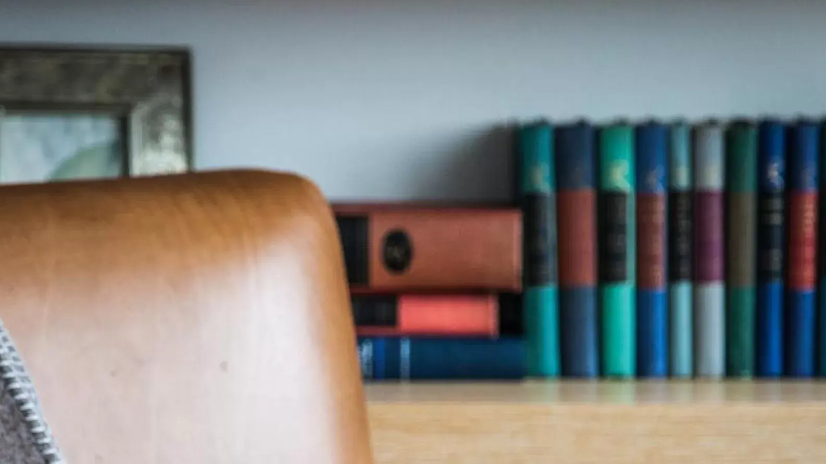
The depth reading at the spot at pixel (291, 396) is 97 cm.
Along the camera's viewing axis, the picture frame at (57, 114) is 134 cm out.
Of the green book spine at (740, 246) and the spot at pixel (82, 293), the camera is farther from the green book spine at (740, 246).
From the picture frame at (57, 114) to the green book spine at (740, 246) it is 57 cm.
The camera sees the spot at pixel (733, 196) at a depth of 130 cm.
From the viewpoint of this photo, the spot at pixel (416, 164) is 143 cm away.
